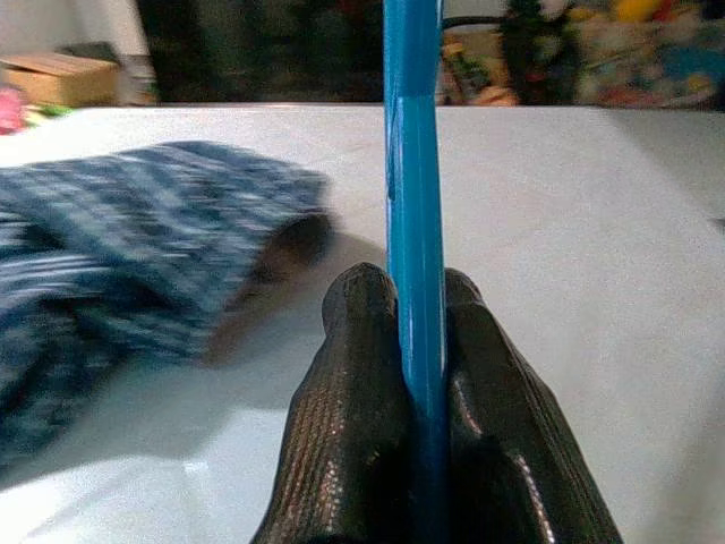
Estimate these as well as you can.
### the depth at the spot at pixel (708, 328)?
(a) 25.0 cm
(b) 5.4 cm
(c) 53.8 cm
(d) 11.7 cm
a

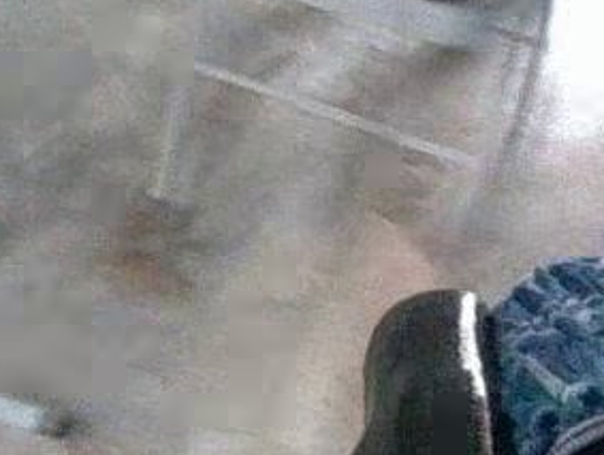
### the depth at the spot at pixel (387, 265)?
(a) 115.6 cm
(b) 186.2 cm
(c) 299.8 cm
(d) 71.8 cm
a

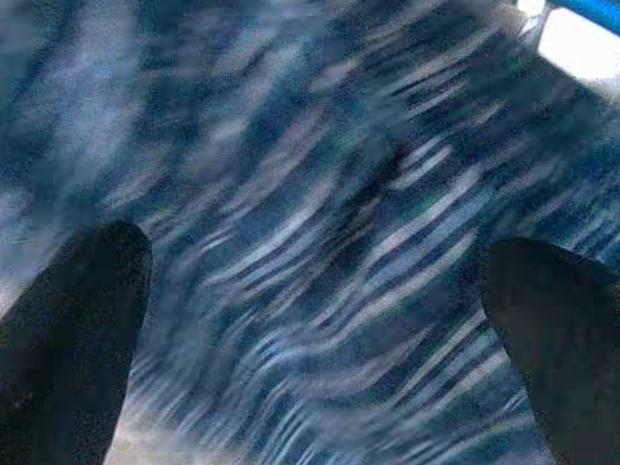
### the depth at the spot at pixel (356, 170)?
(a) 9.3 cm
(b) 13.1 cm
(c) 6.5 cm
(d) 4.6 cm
b

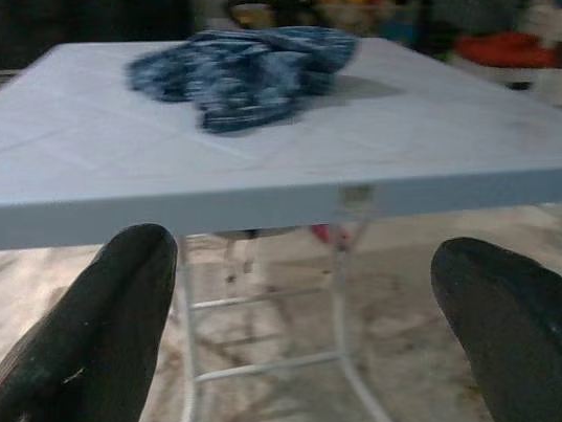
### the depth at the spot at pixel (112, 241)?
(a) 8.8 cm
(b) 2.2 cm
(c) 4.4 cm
a

